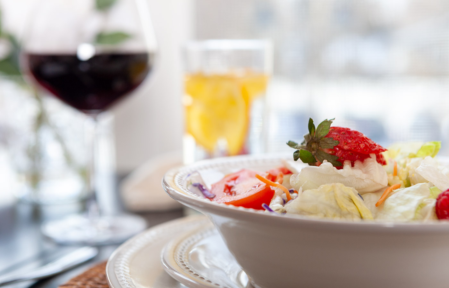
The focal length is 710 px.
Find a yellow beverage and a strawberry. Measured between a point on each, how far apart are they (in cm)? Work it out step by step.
Yellow beverage: pixel (221, 108), depth ≈ 57.3 cm
Strawberry: pixel (335, 146), depth ≈ 37.1 cm
Gap in the image plane ≈ 6.8 cm
Depth gap = 57.3 - 37.1 = 20.2 cm
Total distance = √(gap in the image plane² + depth gap²) = √(6.8² + 20.2²) = 21.3 cm
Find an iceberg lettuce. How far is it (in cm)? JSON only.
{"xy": [344, 175], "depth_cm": 36.1}
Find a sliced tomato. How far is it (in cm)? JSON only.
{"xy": [242, 190], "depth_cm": 38.0}
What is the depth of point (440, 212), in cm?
33.4
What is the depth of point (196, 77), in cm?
58.4
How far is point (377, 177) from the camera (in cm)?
36.3
